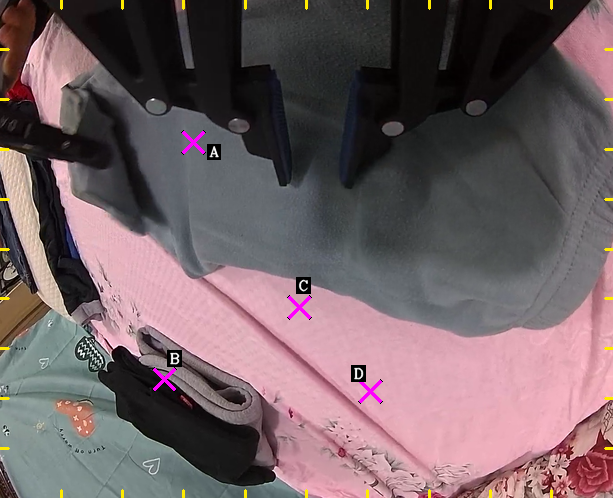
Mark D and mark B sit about two hundred sixty-one millimetres from each other.
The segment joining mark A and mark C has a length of one hundred thirty-two millimetres.
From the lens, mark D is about two hundred five millimetres away.
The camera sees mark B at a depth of two hundred ninety-six millimetres.
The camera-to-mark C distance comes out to one hundred ninety-three millimetres.
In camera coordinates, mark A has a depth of one hundred fifty-one millimetres.
